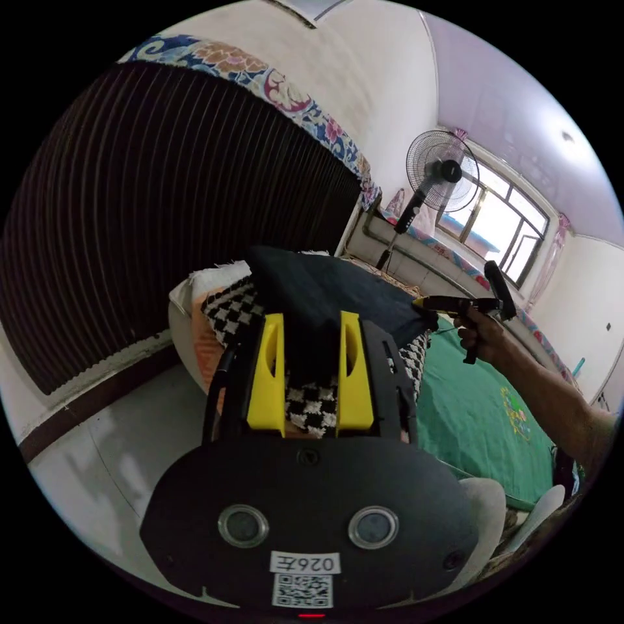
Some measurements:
- I want to know how far point (283, 446) is from the camera. (Unit: centimetres)
- 4.8 cm
